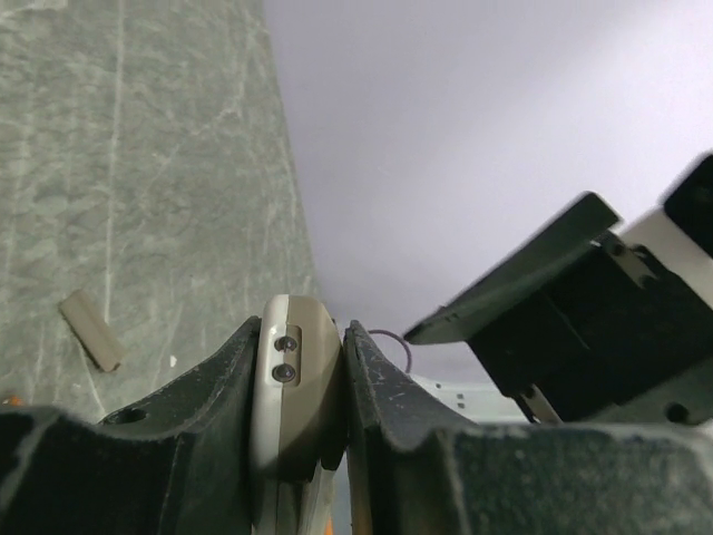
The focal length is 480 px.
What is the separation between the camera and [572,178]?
2.443 ft

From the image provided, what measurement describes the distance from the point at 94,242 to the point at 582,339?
0.314 m

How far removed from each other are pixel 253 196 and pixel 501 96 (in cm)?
41.6

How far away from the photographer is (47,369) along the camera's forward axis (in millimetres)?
277

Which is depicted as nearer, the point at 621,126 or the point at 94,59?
the point at 94,59

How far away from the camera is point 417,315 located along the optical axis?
32.18 inches

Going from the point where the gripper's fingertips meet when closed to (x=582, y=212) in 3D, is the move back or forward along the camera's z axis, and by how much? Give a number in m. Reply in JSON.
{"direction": "forward", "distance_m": 0.093}

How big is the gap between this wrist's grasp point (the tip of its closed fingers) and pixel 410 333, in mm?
70

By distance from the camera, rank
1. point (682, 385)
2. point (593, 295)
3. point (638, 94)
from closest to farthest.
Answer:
1. point (682, 385)
2. point (593, 295)
3. point (638, 94)

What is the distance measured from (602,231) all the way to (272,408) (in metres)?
0.194

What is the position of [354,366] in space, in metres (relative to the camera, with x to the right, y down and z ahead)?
(-0.001, 0.022, 0.106)

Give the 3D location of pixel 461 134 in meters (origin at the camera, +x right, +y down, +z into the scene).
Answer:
(0.164, -0.209, 0.767)

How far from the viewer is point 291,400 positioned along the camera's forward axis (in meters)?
0.106

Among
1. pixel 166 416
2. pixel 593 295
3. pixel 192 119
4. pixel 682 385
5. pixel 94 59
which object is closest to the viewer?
pixel 166 416

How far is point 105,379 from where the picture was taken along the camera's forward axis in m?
0.321

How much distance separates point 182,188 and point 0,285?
21.6 centimetres

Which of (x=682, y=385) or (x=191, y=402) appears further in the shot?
(x=682, y=385)

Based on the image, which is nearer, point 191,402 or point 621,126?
point 191,402

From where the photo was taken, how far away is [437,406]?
0.278 feet

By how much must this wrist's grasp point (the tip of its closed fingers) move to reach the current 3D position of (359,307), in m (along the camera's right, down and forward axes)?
(0.019, 0.050, 0.688)

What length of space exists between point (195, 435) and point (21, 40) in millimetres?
349

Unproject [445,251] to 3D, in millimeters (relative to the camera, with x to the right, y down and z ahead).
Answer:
(143, -26, 795)

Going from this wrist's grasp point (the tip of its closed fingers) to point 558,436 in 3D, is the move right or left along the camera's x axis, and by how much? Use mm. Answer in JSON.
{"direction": "right", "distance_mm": 30}

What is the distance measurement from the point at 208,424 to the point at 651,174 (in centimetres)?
81.2

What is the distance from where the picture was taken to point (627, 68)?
71.2 cm

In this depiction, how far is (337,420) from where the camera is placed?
0.112 metres

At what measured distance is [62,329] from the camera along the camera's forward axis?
0.294 m
